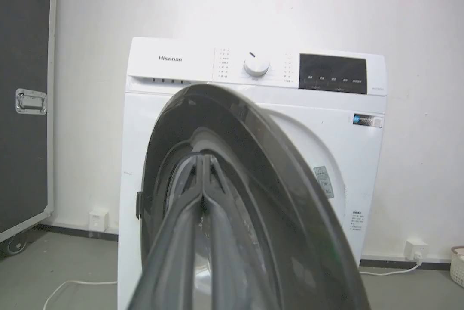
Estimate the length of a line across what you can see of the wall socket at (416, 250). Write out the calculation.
True size ≈ 11.0 cm
Endpoints: (404, 248), (427, 252)
Size in pixels = √((427 − 404)² + (252 − 248)²) = 23 px
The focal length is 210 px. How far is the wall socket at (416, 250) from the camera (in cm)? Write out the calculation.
Distance from the camera = focal length × true size ÷ size in pixels = 210 × 11.0 ÷ 23 = 100.4 cm
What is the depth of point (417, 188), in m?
0.987
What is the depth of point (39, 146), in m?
0.968
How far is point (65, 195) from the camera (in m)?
1.112
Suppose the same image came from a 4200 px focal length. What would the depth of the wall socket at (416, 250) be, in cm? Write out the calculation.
Distance from the camera = focal length × true size ÷ size in pixels = 4200 × 11.0 ÷ 23 = 2008.7 cm
